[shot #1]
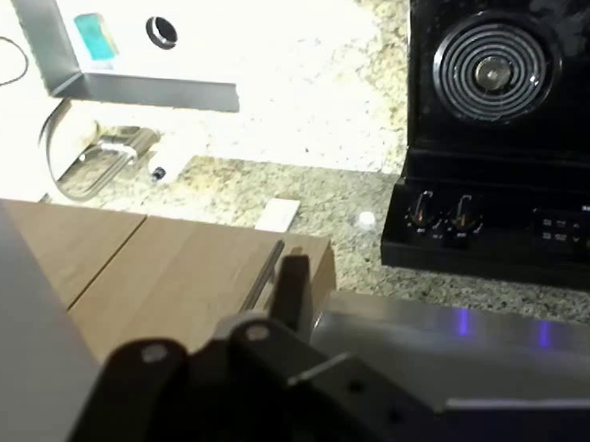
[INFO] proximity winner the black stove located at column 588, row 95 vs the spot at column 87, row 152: The black stove located at column 588, row 95
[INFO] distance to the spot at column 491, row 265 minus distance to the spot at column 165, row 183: -366mm
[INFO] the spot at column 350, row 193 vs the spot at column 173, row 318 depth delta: 637mm
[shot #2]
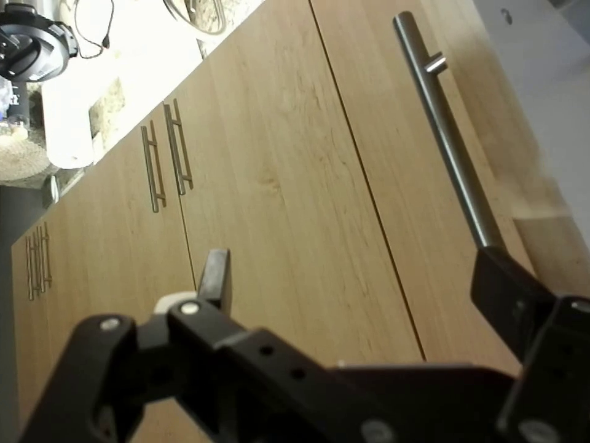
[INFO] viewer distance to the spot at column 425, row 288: 552mm
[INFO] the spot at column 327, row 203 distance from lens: 658mm
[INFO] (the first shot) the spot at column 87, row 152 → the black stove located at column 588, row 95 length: 1089mm
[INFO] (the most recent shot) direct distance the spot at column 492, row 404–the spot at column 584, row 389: 16mm
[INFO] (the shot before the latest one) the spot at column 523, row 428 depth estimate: 88mm
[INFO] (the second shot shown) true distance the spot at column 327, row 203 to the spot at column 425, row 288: 186mm
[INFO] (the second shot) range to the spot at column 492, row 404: 87mm
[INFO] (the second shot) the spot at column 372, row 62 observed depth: 633mm
